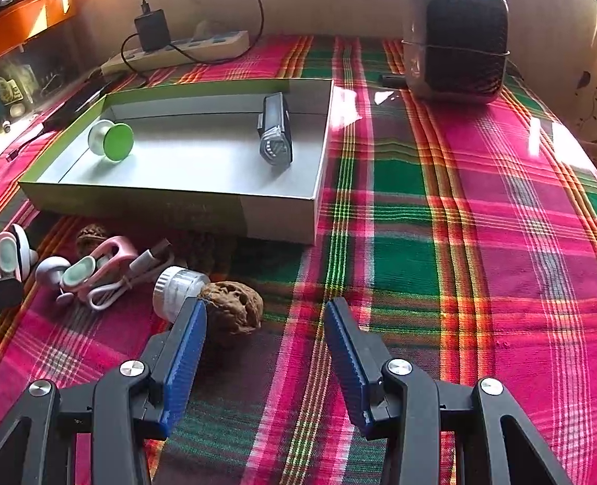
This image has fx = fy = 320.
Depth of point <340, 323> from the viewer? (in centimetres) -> Depth: 10.3 centimetres.
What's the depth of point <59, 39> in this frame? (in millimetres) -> Around 407 millimetres.
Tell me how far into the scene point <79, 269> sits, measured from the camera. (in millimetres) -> Roughly 148 millimetres from the viewpoint.
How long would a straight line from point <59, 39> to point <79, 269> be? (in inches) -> Around 23.6 inches, point to point.
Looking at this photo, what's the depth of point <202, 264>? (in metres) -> 0.174 metres from the camera.
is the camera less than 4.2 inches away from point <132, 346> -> no
